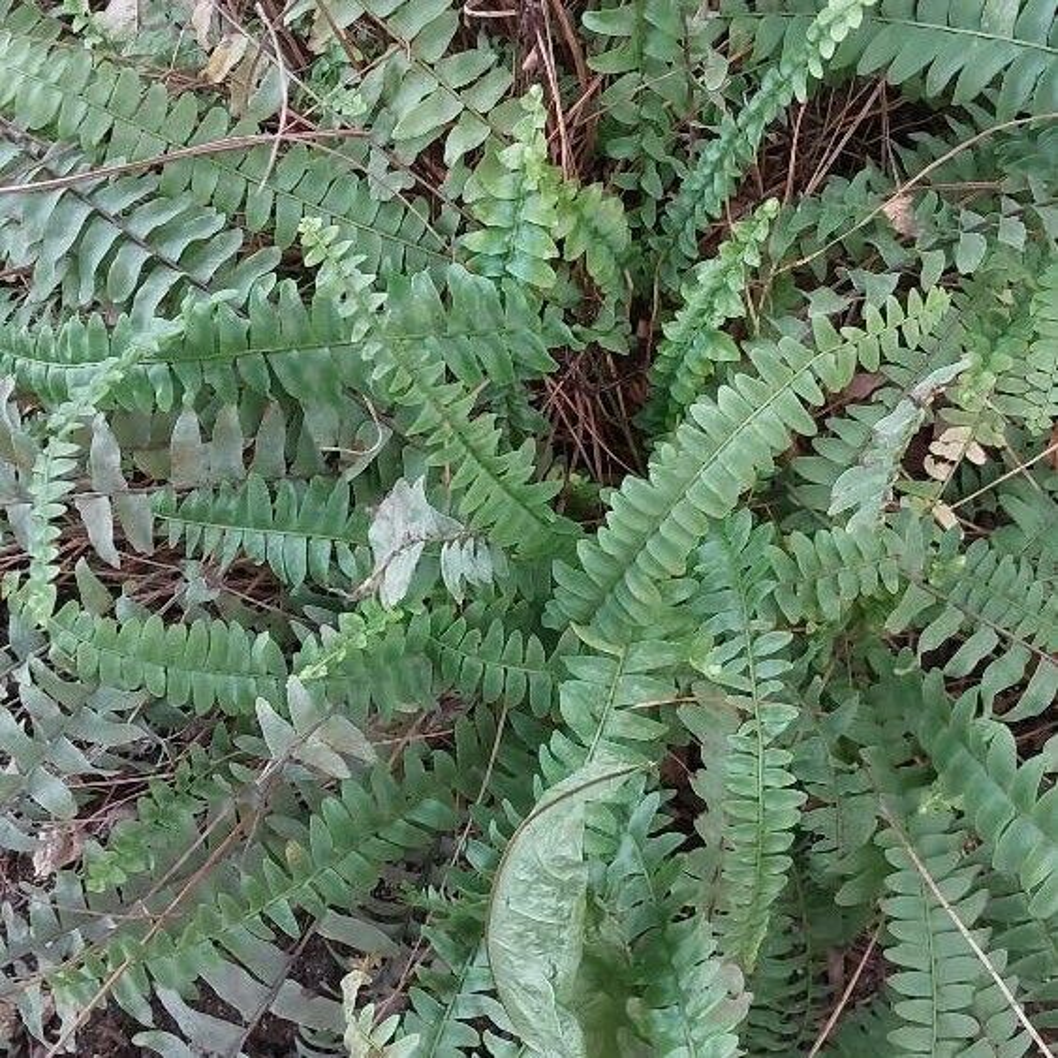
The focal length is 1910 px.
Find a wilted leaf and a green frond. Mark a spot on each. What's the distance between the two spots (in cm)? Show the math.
Wilted leaf: at (404, 538), depth ≈ 103.0 cm
Green frond: at (758, 733), depth ≈ 99.4 cm
Difference across the image ≈ 21.2 cm
Depth difference = 103.0 - 99.4 = 3.6 cm
Distance = √(difference across the image² + depth difference²) = √(21.2² + 3.6²) = 21.5 cm
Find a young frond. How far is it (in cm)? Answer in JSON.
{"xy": [720, 465], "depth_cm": 99.0}
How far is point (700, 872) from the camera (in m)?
1.045
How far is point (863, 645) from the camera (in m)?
1.138
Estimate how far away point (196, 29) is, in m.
1.180
